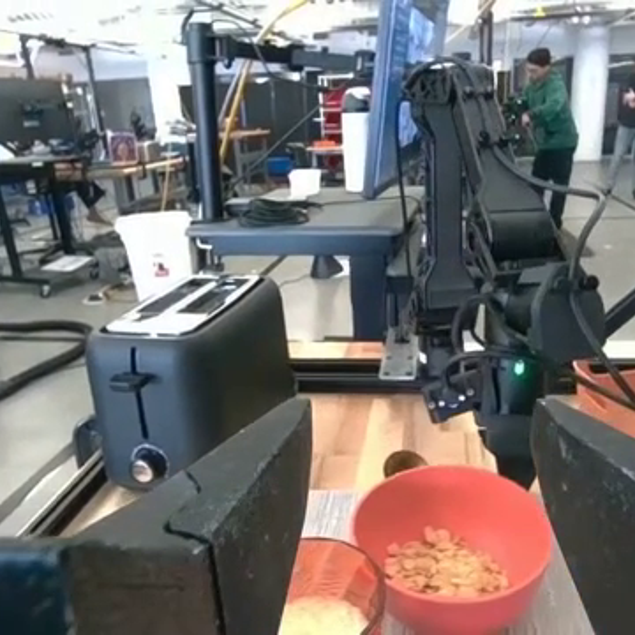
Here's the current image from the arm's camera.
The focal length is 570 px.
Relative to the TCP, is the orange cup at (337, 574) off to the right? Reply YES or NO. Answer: NO.
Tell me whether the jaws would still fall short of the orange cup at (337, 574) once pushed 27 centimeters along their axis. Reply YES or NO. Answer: NO.
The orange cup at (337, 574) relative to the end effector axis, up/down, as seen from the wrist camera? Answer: 22 centimeters down.
